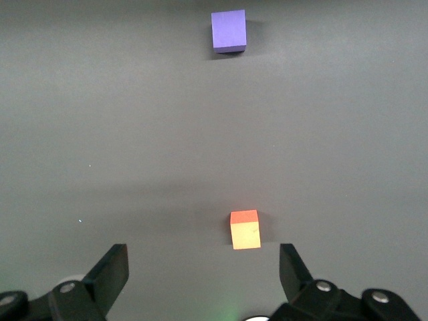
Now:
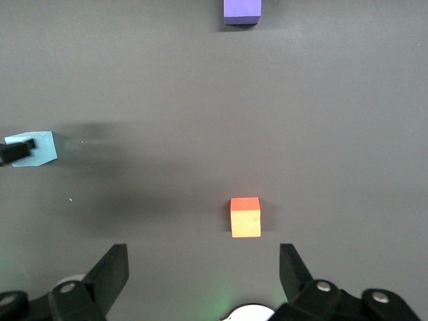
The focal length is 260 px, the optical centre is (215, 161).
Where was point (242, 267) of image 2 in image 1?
[246, 279]
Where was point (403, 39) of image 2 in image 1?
[378, 57]
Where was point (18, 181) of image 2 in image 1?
[31, 205]
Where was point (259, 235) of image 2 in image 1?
[259, 245]
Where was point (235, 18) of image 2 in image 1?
[224, 48]
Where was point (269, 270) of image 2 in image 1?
[272, 281]
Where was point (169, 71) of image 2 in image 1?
[167, 97]
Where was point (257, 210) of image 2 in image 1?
[256, 222]
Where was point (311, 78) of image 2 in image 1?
[298, 96]
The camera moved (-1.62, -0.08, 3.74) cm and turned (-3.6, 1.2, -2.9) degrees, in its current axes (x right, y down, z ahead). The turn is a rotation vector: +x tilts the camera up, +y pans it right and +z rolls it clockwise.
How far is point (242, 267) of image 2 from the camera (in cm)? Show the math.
Match in image 1: (246, 279)
Lens distortion: small
With the camera's turn undone = (246, 279) rotated by (3.6, -1.2, 2.9) degrees = (234, 261)
Parallax in x = 234 − 242 = -8 px, too small to triangulate
Depth ≈ 63.8 cm
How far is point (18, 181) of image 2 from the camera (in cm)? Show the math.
Match in image 1: (31, 205)
Lens distortion: small
With the camera's turn undone = (31, 205) rotated by (3.6, -1.2, 2.9) degrees = (23, 179)
Parallax in x = 23 − 18 = 5 px, too small to triangulate
Depth ≈ 61.1 cm
